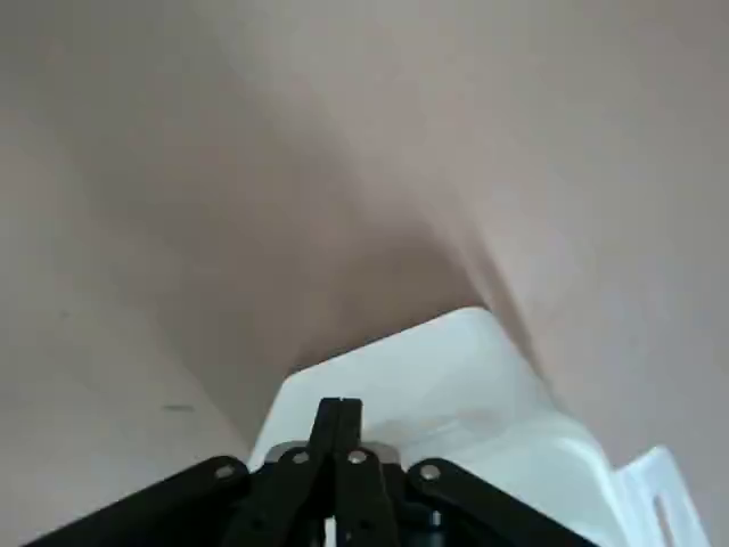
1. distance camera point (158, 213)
229 millimeters
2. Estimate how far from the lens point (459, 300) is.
244 millimeters
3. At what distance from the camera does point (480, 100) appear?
206 millimeters
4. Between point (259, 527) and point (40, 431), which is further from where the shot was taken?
point (40, 431)
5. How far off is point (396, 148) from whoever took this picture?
215 millimeters
